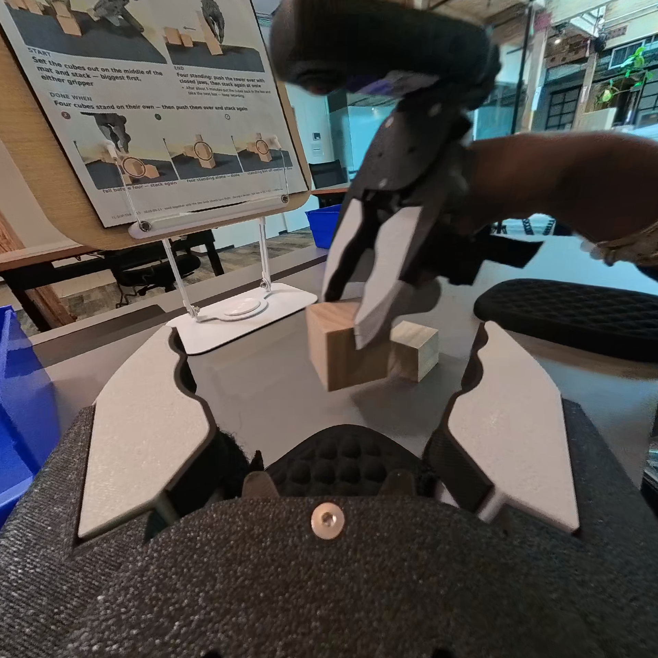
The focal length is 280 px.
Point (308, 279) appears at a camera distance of 57.3 cm.
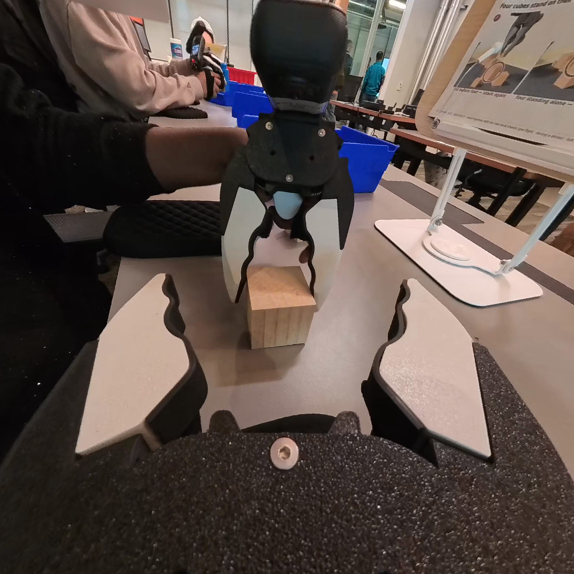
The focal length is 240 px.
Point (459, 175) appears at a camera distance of 174.1 cm.
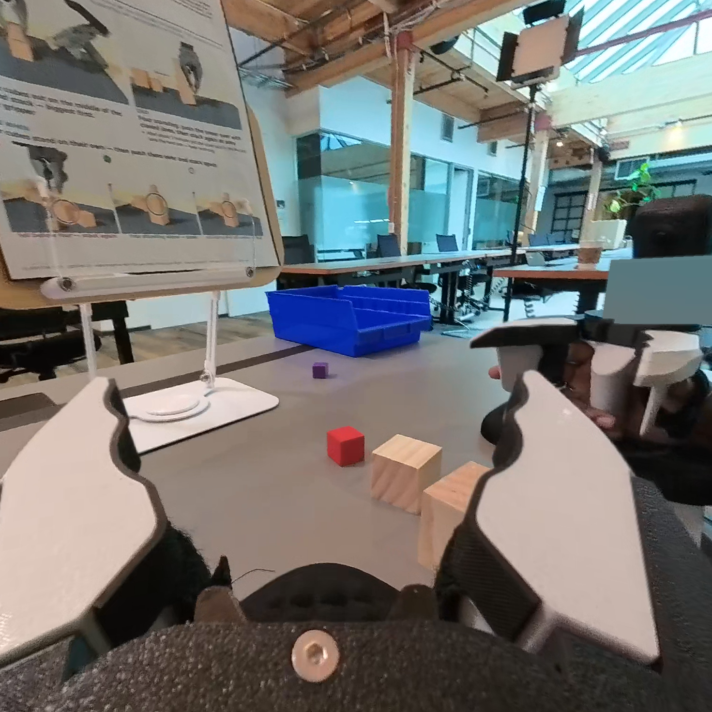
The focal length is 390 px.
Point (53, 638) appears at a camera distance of 4.9 cm.
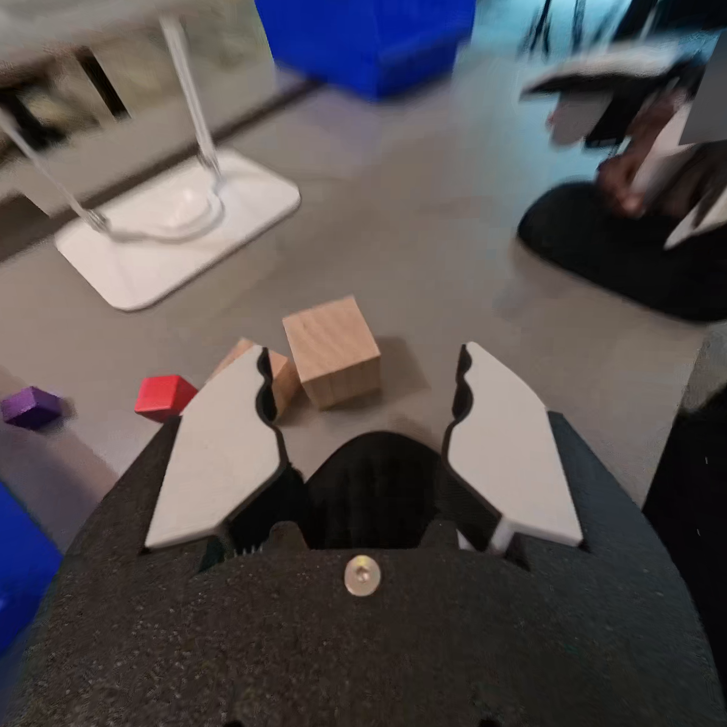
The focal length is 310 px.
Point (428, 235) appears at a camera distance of 30.7 cm.
